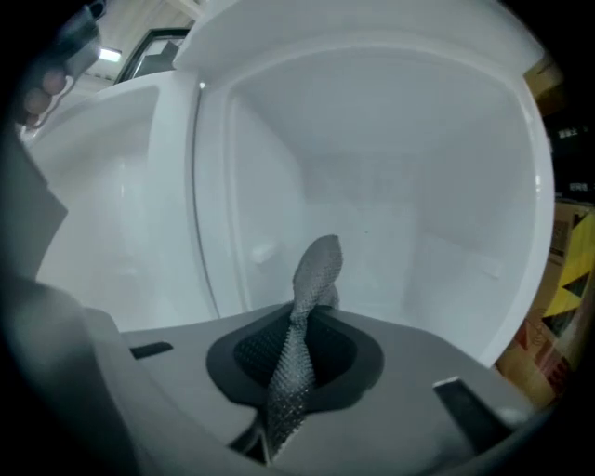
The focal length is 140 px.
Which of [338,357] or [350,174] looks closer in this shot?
[338,357]

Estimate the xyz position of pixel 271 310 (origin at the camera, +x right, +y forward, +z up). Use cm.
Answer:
(-1.8, 8.7, -5.0)

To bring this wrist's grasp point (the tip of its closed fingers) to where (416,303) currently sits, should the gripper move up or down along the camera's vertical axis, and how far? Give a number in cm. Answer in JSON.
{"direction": "down", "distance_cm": 7.4}

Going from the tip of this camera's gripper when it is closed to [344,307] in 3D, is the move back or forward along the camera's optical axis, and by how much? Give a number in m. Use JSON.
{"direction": "forward", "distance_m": 0.137}

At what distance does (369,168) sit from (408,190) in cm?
7.2

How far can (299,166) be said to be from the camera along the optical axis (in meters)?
0.217

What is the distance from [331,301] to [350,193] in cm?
17.1

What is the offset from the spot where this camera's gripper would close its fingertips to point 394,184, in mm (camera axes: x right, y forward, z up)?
(157, 81, 134)

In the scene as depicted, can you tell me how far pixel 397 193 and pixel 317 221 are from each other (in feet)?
0.452

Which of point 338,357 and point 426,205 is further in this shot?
point 426,205

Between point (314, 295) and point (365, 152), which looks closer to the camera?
point (314, 295)

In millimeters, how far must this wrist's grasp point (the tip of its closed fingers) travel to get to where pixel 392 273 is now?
198

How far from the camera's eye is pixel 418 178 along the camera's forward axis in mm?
174

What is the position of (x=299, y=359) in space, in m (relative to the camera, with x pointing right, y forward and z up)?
(0.001, 0.076, -0.083)

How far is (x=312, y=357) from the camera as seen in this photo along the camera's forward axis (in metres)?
0.079

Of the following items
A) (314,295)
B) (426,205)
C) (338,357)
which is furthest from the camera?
(426,205)

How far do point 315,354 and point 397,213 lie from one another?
0.220m

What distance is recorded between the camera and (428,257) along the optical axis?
189mm

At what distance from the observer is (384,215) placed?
201 mm

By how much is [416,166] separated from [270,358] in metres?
0.294

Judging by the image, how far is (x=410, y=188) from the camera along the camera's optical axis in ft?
0.596

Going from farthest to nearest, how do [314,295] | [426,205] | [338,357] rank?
[426,205] > [314,295] > [338,357]

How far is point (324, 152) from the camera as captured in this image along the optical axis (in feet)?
0.662

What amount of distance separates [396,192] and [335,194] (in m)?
0.099

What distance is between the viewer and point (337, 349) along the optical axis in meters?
0.062

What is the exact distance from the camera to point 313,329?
81 millimetres

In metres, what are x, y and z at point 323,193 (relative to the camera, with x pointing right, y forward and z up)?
(0.039, 0.220, 0.069)
